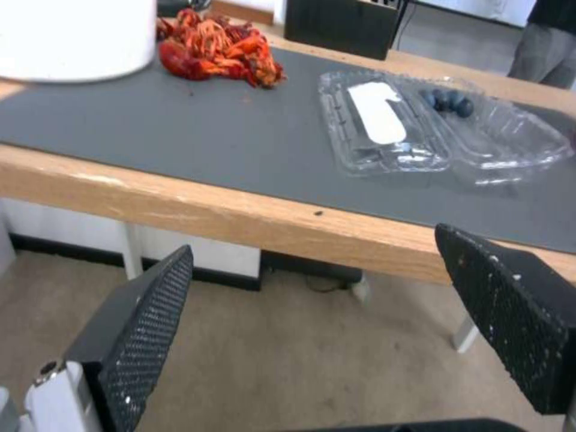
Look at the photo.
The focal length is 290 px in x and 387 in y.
the container located at 441,128 z-depth: 33.0 cm.
pixel 493,167 distance from the container located at 441,128: 6.1 cm.
depth at pixel 493,167: 30.6 cm.
viewer distance to pixel 263,280: 120.6 cm.
pixel 255,131 distance to camera: 28.0 cm.
closer one (pixel 293,20, pixel 32,324): Pixel 293,20.
